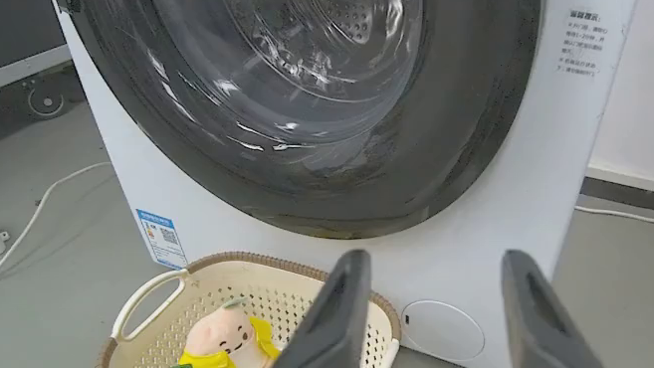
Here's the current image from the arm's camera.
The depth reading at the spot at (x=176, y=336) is 62.5 cm.
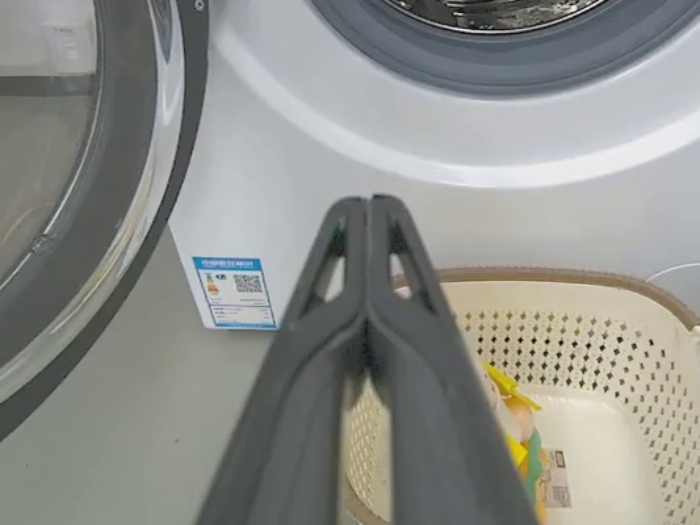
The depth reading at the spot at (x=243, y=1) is 45.8 cm.
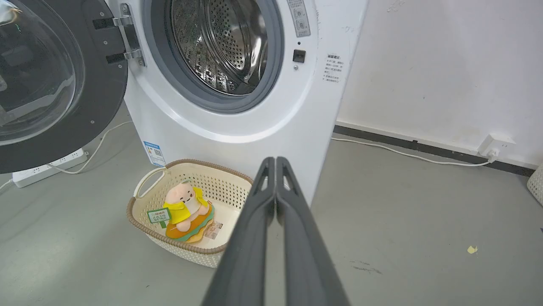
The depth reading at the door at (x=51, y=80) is 40.9 cm.
